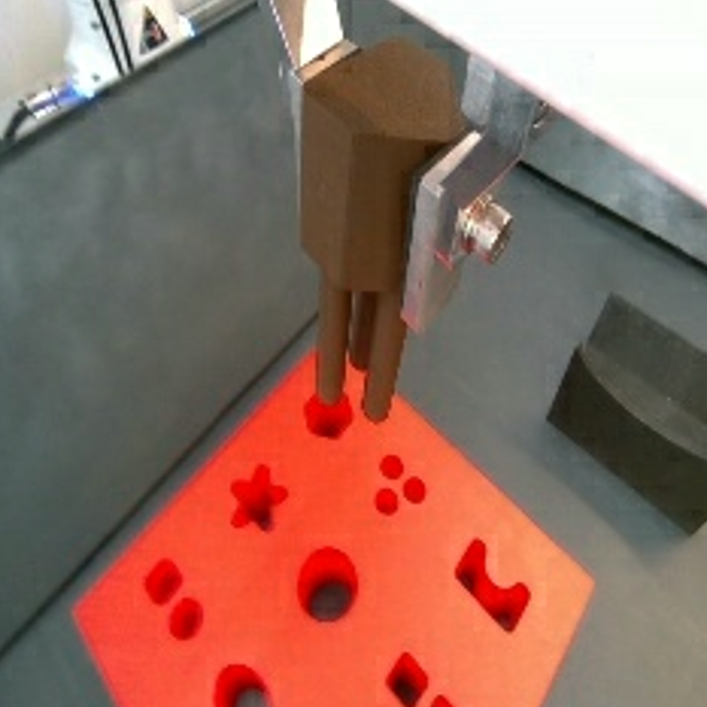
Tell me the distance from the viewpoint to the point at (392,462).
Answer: 0.344 m
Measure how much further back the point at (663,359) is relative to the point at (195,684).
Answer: 0.139 m
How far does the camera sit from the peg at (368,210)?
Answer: 0.135 m
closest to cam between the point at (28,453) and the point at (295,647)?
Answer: the point at (295,647)
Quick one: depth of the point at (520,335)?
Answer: 0.455 m
